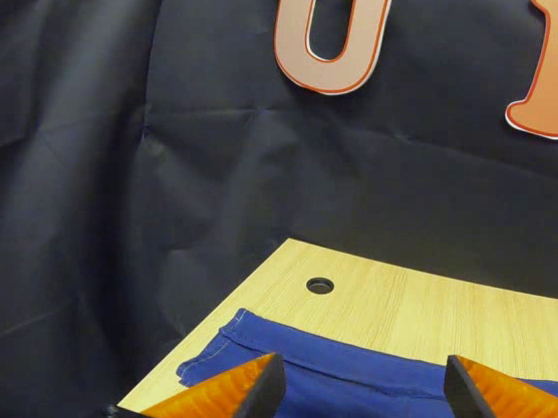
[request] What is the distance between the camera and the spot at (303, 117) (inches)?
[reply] 23.2 in
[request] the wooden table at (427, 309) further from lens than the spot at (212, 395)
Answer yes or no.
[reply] yes
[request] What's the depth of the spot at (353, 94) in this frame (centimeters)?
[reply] 52.3 cm
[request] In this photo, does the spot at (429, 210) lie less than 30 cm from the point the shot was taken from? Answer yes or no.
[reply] no
